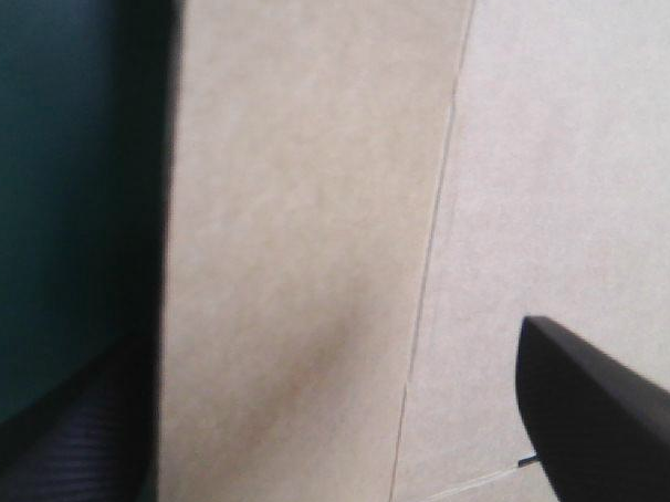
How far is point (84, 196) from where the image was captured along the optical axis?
127 millimetres

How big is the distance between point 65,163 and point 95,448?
0.211 ft

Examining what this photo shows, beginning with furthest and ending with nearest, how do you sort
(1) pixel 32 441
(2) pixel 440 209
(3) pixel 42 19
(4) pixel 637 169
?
1. (4) pixel 637 169
2. (2) pixel 440 209
3. (3) pixel 42 19
4. (1) pixel 32 441

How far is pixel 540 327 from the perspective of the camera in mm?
111

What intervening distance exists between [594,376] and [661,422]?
0.57 inches

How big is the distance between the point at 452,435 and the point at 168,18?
17.5 centimetres

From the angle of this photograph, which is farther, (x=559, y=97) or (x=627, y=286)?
(x=627, y=286)

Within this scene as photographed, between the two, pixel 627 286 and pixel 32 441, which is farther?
pixel 627 286

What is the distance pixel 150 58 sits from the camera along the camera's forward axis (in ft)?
0.405

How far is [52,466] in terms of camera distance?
0.078 meters

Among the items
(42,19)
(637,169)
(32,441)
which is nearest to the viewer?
(32,441)

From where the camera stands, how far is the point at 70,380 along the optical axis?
0.313ft

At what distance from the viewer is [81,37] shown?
0.380ft

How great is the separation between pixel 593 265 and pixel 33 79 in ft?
0.665

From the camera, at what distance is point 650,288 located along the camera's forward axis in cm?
24.3

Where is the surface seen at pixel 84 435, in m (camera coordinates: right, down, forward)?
(-0.039, 0.029, 0.088)

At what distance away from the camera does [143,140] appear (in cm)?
12.8

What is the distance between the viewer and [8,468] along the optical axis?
71 millimetres

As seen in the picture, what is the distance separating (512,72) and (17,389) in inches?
6.55

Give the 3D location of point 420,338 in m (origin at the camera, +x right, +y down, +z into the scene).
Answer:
(0.030, 0.030, 0.192)

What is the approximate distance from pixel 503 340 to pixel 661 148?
10.0cm

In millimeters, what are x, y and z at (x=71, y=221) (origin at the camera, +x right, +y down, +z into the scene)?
(-61, -7, 127)
